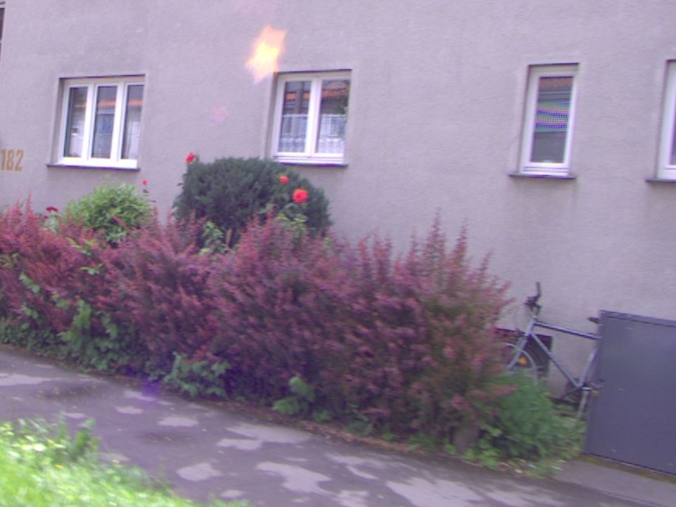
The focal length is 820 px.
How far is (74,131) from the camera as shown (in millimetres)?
12102

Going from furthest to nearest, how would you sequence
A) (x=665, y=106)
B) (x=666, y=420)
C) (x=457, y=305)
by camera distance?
(x=665, y=106), (x=666, y=420), (x=457, y=305)

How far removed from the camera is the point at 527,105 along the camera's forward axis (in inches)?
343

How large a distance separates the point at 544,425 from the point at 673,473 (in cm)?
96

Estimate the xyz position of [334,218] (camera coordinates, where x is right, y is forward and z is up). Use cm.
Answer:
(-7, 951, 37)

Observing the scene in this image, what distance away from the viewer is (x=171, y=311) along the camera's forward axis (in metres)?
7.01

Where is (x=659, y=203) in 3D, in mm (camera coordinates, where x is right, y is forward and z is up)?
(2809, 8114, 430)

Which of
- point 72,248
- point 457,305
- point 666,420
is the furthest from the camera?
point 72,248

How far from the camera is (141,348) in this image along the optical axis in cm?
750

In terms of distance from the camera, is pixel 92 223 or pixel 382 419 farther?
pixel 92 223

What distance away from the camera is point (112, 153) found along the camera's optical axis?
37.0ft

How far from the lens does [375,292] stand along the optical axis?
20.5 ft

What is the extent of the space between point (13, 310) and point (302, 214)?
3.19 metres

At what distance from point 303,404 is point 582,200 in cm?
351

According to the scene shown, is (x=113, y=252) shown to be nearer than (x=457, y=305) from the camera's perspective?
No

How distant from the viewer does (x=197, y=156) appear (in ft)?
28.1

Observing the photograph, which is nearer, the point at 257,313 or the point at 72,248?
the point at 257,313

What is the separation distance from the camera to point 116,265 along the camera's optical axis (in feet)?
24.6

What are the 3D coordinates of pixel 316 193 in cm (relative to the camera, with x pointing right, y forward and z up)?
(-25, 873, 61)

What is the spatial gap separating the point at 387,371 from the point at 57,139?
7.57 meters

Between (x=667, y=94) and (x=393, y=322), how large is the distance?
3.79 meters

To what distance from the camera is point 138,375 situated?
738cm

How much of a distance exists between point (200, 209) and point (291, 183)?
948 mm
